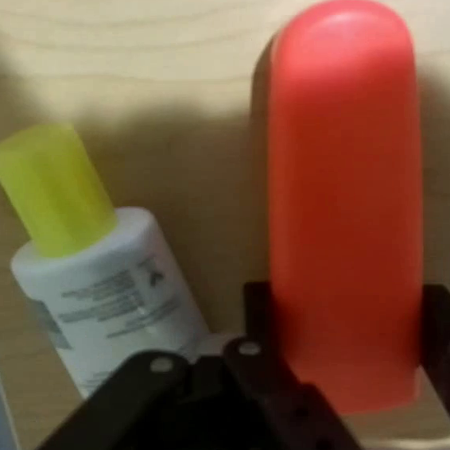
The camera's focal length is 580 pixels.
Prompt: What is the longest dimension of the yellow cap? (in centimeters) Roughly is fine.
Response: 3cm

Prompt: 1.1cm wide hole, the yellow cap pass or not
(yes/no)
Response: no

Prompt: The yellow cap — depth? (in centimeters) Roughly is fine.
Response: 14cm

